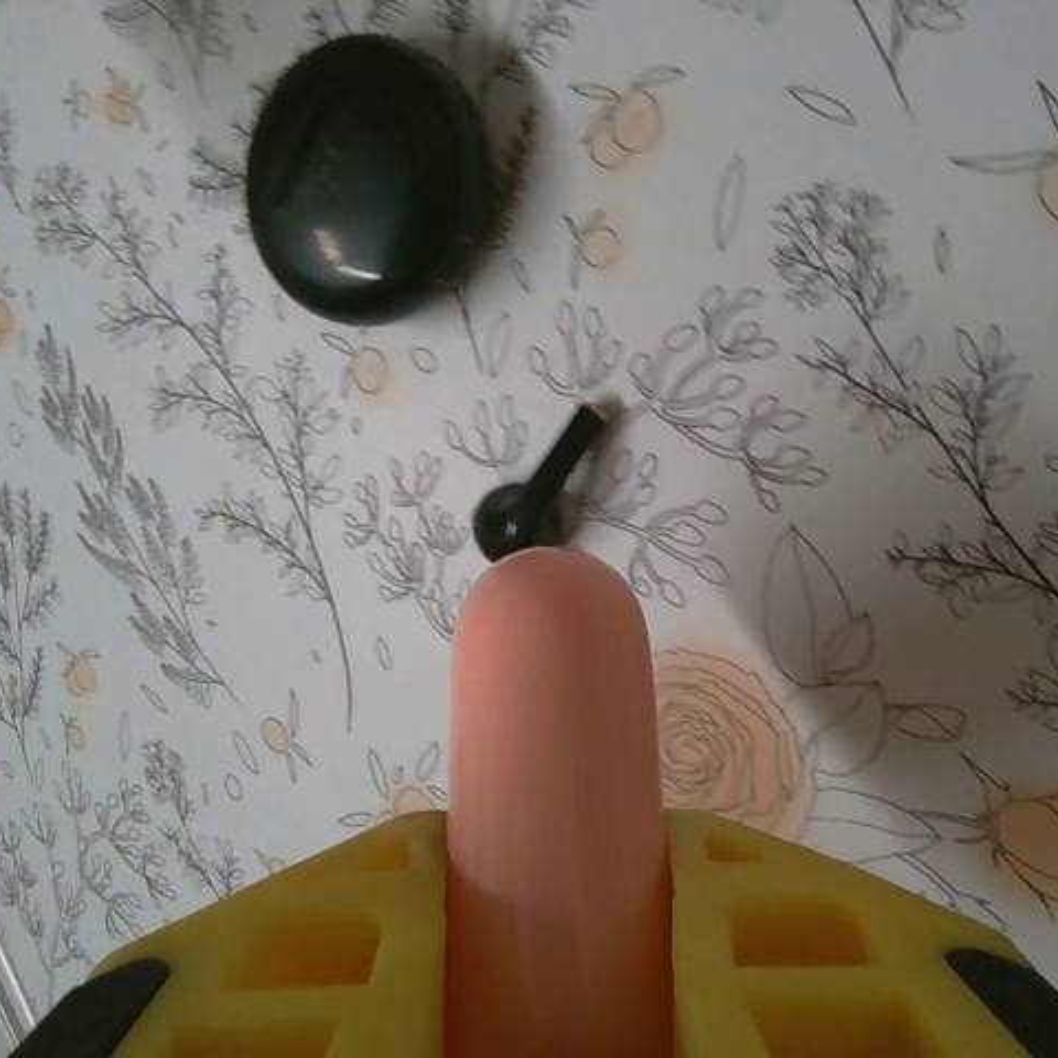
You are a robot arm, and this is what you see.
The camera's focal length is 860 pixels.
Can I get the width of the black round disc at (371,188), in centimeters?
4.6 centimeters.
For this image, determine the depth of the earbud. Give it in centimeters.
14.8 centimeters.
